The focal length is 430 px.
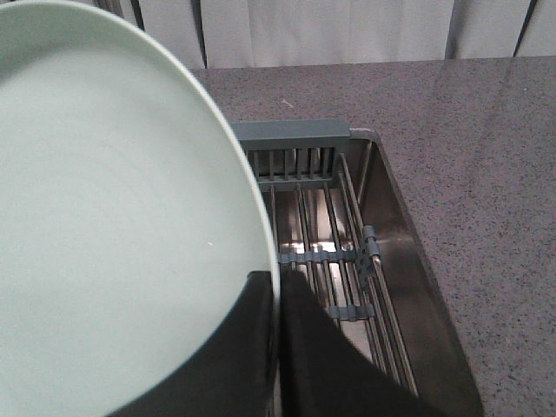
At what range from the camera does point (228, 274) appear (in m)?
0.14

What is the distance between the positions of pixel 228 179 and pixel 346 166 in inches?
15.47

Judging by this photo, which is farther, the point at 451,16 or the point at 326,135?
the point at 451,16

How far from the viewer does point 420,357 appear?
36.1 centimetres

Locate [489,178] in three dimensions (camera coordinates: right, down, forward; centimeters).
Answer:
(22.5, -1.8, 46.3)

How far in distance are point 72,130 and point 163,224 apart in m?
0.05

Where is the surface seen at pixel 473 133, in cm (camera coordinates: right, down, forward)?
(23.6, -7.5, 52.5)

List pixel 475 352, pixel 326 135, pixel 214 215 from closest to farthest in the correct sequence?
pixel 214 215 < pixel 475 352 < pixel 326 135

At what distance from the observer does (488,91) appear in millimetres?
596

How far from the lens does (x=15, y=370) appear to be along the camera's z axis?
0.541ft

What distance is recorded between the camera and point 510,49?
666mm

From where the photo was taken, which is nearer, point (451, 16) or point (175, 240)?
point (175, 240)

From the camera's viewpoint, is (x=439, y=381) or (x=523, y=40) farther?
(x=523, y=40)

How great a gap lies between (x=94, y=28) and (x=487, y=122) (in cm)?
51.5

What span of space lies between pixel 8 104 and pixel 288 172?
416 mm

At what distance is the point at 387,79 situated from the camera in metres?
0.63

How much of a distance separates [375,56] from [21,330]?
0.62 meters

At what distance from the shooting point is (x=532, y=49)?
0.67 m

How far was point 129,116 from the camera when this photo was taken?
153mm

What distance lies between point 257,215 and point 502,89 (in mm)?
577

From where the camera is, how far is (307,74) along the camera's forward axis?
2.112 ft

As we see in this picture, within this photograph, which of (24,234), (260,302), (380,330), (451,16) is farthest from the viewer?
(451,16)

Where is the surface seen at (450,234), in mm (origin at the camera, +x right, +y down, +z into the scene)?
(161, 37, 405)
